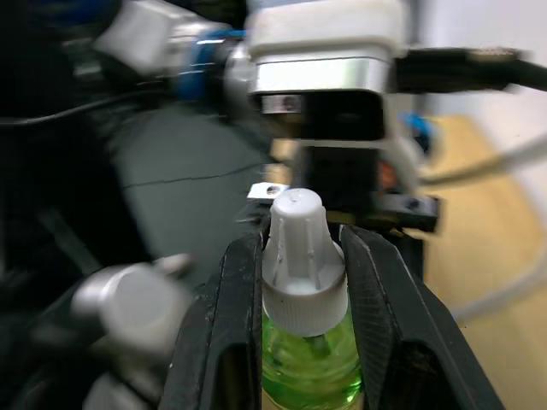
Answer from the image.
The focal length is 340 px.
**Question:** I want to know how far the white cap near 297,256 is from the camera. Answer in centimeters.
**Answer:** 9.0 cm or so.

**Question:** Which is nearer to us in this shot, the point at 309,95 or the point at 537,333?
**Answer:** The point at 309,95 is closer to the camera.

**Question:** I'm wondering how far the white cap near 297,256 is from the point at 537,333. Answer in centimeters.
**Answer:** Roughly 27.8 cm in a straight line.

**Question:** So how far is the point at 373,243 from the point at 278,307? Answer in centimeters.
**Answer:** It's about 3.5 cm.

